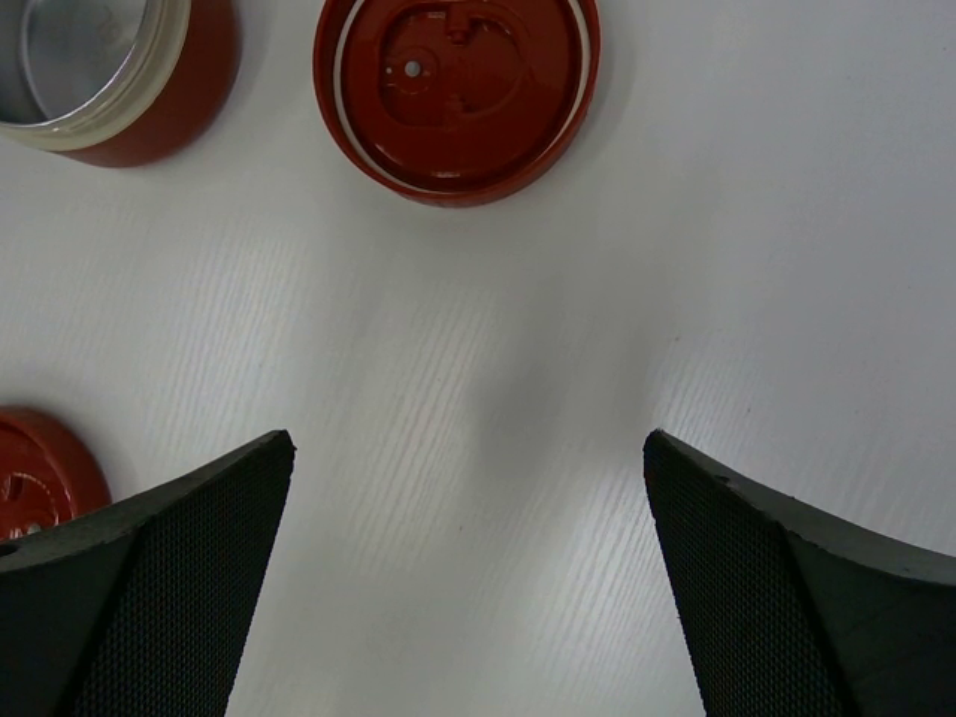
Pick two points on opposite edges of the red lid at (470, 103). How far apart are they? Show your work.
Actual size ≈ 11.3 cm
Edge pixels: (320, 103), (589, 103)
Size in the image = 589 − 320 = 269 px
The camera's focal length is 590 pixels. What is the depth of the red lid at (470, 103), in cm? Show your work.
Depth = focal length × actual size ÷ size in the image = 590 × 11.3 ÷ 269 = 24.8 cm
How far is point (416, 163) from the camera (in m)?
0.246
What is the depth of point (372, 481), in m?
0.262
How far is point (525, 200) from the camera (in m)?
0.248
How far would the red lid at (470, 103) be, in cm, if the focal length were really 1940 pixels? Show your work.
Depth = focal length × actual size ÷ size in the image = 1940 × 11.3 ÷ 269 = 81.5 cm
